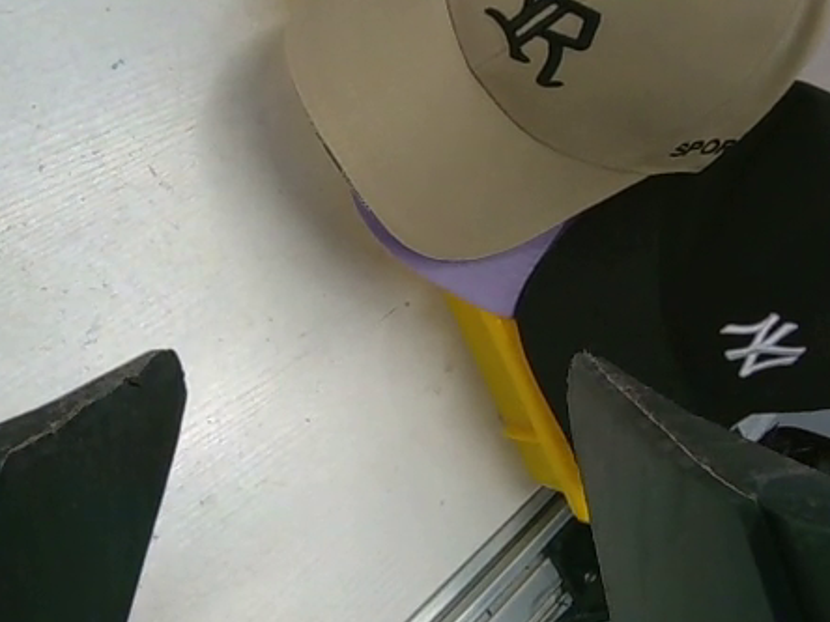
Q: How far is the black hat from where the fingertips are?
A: 10.7 inches
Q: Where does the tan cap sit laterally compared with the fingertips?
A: right: 2.9 inches
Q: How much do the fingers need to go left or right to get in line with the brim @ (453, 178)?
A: right: 1.1 inches
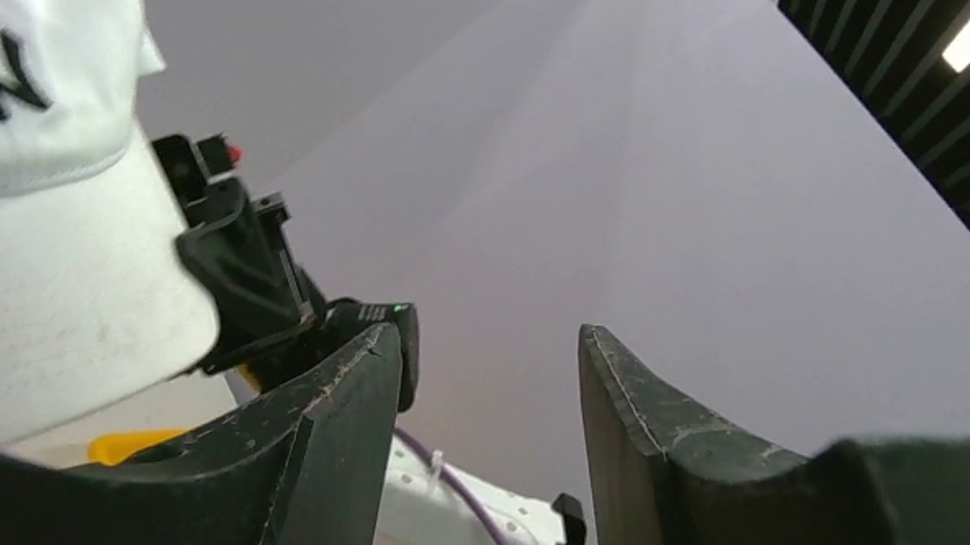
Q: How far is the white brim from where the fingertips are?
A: 5.8 inches
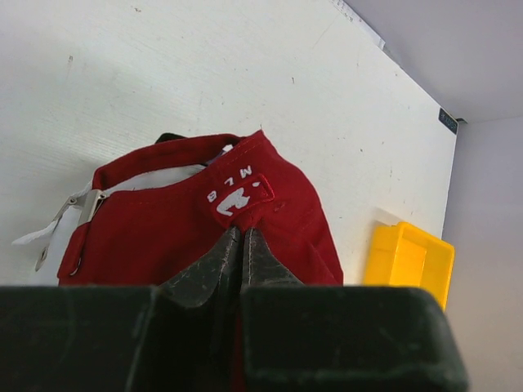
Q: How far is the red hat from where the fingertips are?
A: 2.3 inches
